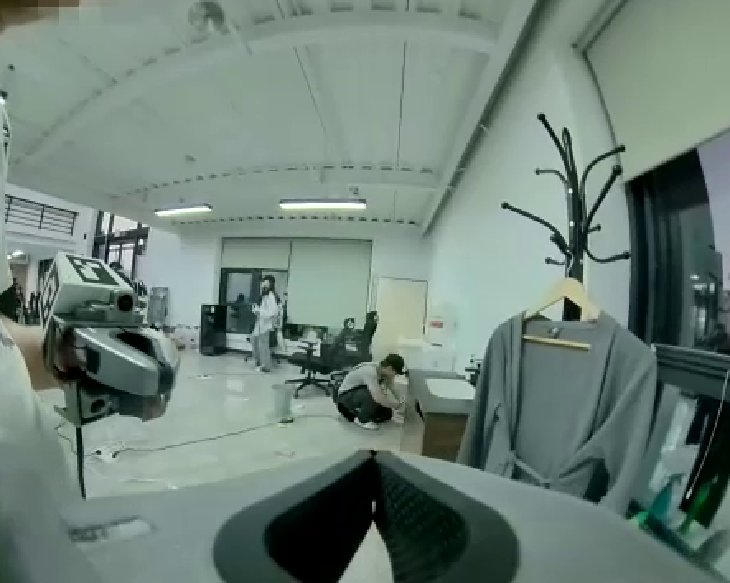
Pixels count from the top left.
(1) So how far is the black coat rack at [574, 233] from the spot at [491, 114]?
Solution: The distance is about 1.79 metres.
(2) Give the depth of the black coat rack at [574, 233] relative to the camera.
Solution: I'd estimate 0.51 metres.
(3) How much deeper does the spot at [210, 363] sit in the image than the spot at [472, 229]?
Solution: Just about 1.67 metres.
